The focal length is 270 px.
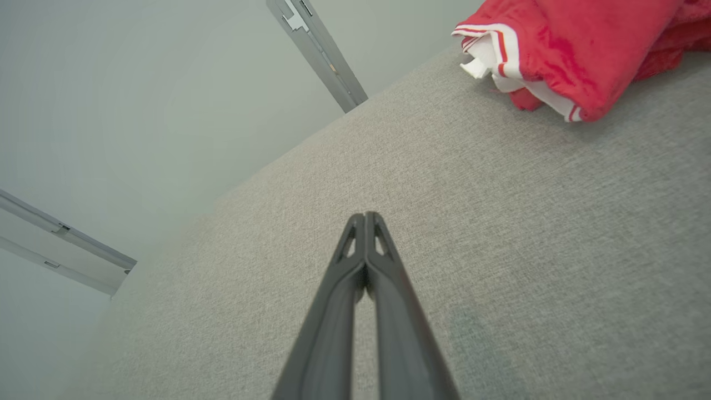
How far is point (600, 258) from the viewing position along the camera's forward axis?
12.9 cm

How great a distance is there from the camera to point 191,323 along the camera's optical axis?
0.924 ft

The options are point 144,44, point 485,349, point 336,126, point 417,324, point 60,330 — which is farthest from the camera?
point 60,330

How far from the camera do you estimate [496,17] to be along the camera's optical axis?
9.12 inches

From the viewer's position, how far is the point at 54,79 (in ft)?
1.934

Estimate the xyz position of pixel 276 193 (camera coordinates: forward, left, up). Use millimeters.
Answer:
(352, 102, 7)

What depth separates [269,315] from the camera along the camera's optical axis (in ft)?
0.736

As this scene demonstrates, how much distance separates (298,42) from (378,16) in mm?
189

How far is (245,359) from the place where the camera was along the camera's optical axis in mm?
212

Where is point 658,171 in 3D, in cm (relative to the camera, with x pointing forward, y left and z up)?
(13.6, -15.7, 1.4)

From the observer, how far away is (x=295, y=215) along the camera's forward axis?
11.44 inches

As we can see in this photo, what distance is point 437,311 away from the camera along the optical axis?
15.5cm

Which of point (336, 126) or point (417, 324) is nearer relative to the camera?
point (417, 324)

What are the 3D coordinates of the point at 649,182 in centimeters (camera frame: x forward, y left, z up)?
(13.6, -15.1, 0.9)

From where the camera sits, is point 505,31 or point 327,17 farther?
point 327,17

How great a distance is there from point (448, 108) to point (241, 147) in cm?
65.6

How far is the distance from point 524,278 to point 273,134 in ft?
2.377

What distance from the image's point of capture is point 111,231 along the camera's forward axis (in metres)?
0.890

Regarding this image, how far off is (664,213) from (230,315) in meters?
0.310

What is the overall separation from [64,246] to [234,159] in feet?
2.252

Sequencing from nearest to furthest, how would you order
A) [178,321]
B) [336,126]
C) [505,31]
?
[505,31]
[178,321]
[336,126]

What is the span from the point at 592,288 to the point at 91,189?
43.93 inches

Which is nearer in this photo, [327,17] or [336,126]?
[336,126]
